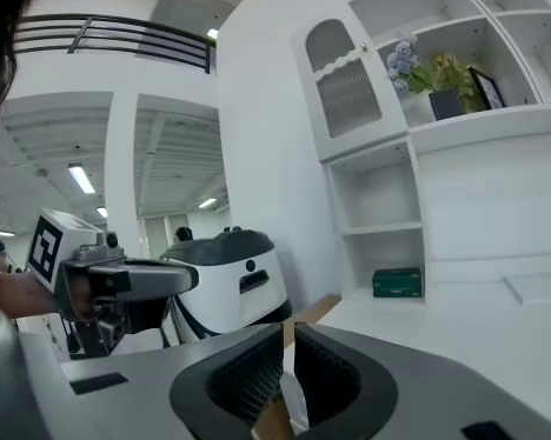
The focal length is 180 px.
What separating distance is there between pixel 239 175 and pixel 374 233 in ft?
3.721

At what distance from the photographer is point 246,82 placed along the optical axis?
131.0cm

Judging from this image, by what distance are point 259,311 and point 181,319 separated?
1.206 ft

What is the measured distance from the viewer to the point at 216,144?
8.866 ft

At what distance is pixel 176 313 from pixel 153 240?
19.759ft

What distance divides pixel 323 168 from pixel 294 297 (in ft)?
2.848

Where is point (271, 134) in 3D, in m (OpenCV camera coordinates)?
(-0.035, -0.573, 1.148)

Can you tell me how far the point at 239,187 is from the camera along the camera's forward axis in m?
1.479

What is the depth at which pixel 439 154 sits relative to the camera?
19.39 inches

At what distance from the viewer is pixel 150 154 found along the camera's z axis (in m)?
2.266

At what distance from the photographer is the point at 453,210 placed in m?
0.472

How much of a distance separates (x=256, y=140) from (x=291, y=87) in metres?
0.442

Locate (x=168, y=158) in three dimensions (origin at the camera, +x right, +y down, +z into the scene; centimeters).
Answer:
(-177.7, -103.5, 272.7)

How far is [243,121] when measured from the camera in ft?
4.507

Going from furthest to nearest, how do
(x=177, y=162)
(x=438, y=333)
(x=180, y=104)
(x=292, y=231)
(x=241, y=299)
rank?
(x=177, y=162)
(x=180, y=104)
(x=292, y=231)
(x=241, y=299)
(x=438, y=333)

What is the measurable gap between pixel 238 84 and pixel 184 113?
633 millimetres

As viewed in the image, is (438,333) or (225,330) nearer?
(438,333)

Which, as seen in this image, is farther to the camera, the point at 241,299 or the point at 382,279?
the point at 241,299

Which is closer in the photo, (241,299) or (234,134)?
(241,299)

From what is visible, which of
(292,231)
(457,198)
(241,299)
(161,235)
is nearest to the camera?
(457,198)

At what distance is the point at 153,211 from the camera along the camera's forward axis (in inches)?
205.10

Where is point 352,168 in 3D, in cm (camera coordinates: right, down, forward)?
(30.1, -20.7, 65.4)

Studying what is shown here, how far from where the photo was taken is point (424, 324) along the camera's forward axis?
1.042 feet
